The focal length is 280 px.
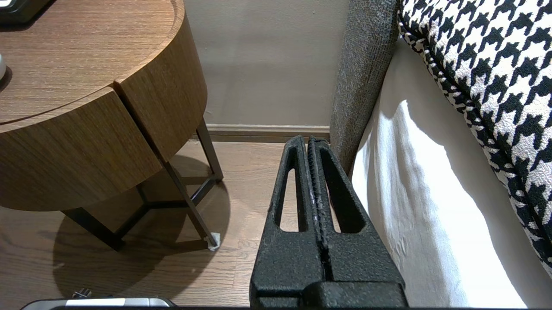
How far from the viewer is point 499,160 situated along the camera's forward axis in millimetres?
197

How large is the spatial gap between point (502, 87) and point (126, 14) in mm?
508

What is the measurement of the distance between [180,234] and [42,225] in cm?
53.0

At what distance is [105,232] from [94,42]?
659 millimetres

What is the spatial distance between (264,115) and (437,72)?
0.852 m

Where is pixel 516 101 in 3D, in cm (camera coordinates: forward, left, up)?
(18.0, -16.0, 3.7)

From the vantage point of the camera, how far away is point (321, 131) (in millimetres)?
1131

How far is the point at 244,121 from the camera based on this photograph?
1.108 metres

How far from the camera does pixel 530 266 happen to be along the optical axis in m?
0.194

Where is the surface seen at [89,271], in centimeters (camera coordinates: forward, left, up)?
(86.7, 60.5, -36.8)

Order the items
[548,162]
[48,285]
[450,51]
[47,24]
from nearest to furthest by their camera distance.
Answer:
[548,162], [450,51], [47,24], [48,285]

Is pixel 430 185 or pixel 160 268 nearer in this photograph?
pixel 430 185

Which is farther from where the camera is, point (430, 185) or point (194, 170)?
point (194, 170)

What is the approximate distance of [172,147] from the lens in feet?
1.337

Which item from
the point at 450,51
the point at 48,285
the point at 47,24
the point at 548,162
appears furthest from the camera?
the point at 48,285

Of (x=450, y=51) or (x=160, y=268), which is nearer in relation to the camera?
(x=450, y=51)

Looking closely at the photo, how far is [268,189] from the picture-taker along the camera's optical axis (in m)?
1.063

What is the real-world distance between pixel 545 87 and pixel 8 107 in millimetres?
475

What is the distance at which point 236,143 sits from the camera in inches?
49.18

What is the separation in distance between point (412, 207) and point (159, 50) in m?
0.364

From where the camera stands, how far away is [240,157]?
3.910 feet

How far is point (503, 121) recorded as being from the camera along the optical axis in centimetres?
18.9

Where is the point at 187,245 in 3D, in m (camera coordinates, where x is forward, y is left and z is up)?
(0.916, 0.303, -0.298)
